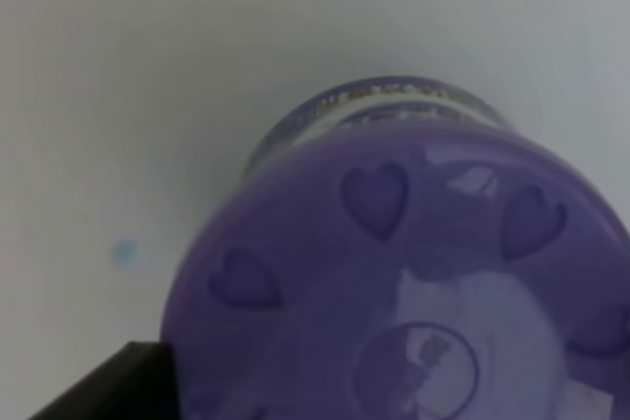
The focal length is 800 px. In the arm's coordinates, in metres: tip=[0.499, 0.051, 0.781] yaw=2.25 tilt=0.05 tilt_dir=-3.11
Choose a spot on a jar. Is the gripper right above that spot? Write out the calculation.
Jar: at (414, 315)
Spot straight below the gripper: (428, 368)
Offset right in the image: about -0.002 m
Offset up in the image: about 0.015 m
Image right, in the arm's axes = (cos(yaw), sin(yaw)) = (cos(2.25), sin(2.25)) = (-0.628, 0.778)
Image up, in the arm's axes = (-sin(yaw), cos(yaw)) = (-0.778, -0.628)
Move = offset right * image right + offset up * image up = -0.002 * (-0.628, 0.778) + 0.015 * (-0.778, -0.628) = (-0.010, -0.011) m
Target = tip + move = (0.499, 0.051) + (-0.010, -0.011) = (0.489, 0.040) m
Length of the move = sqrt((-0.010)^2 + (-0.011)^2) = 0.015 m
Lined up (within 0.02 m)? 0.015 < 0.02, so yes
